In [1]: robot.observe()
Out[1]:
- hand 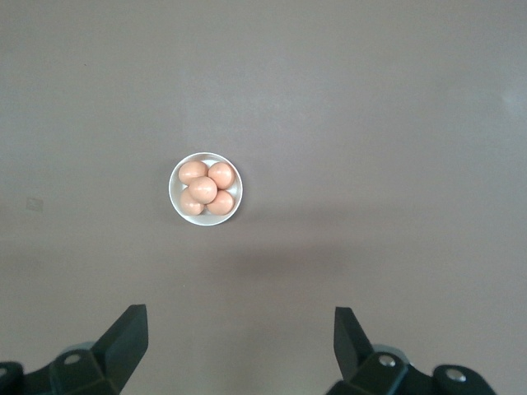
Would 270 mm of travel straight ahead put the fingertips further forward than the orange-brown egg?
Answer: no
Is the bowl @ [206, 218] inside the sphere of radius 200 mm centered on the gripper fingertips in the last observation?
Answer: no
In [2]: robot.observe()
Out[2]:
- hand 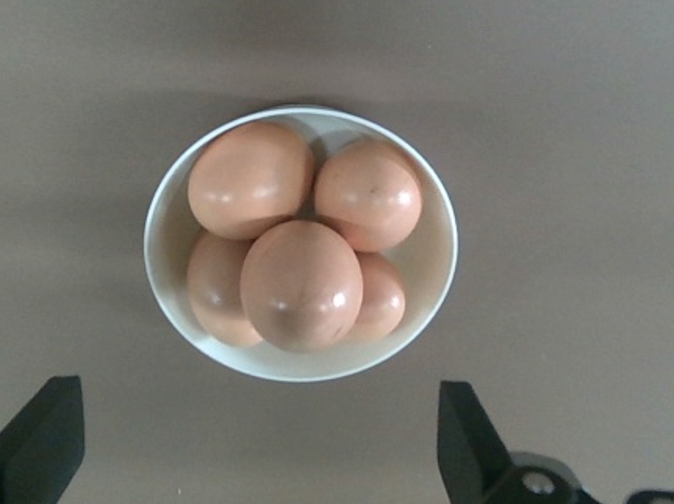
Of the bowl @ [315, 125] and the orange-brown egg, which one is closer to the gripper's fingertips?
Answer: orange-brown egg
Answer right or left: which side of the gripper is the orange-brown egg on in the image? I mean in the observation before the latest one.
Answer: left
